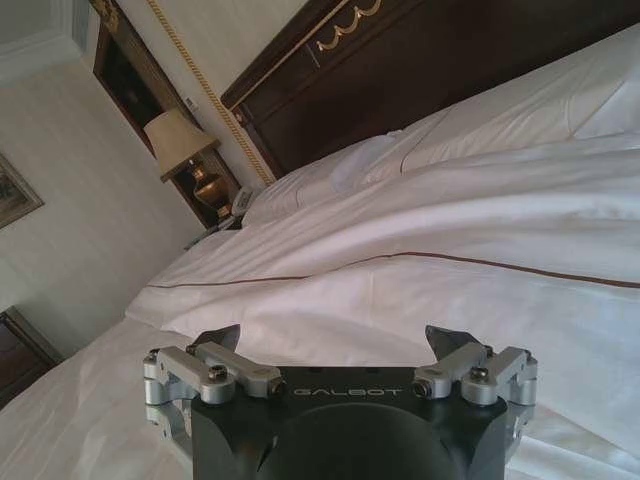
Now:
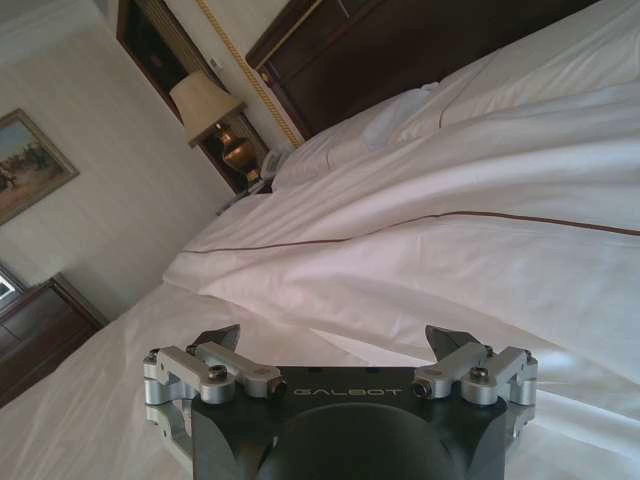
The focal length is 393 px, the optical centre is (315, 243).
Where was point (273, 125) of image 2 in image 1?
[246, 163]
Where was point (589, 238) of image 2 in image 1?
[518, 279]
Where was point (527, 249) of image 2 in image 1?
[466, 288]
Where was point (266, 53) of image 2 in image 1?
[241, 95]
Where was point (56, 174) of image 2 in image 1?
[19, 204]
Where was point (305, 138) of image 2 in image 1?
[276, 177]
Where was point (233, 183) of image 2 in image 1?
[204, 218]
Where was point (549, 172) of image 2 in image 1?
[488, 218]
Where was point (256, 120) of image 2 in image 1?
[229, 158]
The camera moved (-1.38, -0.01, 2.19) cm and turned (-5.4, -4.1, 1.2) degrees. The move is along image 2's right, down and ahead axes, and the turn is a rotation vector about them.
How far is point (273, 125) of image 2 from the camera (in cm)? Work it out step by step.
Match in image 1: (246, 163)
Lens distortion: small
Corrected for the turn = (246, 163) rotated by (5.4, 4.1, -1.2) degrees = (271, 126)
Shift in x = 271 − 273 = -2 px, too small to triangulate
Estimated depth ≈ 239.7 cm
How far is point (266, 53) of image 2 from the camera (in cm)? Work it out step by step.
Match in image 1: (241, 95)
Lens distortion: small
Corrected for the turn = (241, 95) rotated by (5.4, 4.1, -1.2) degrees = (264, 54)
Shift in x = 264 − 266 = -2 px, too small to triangulate
Estimated depth ≈ 187.3 cm
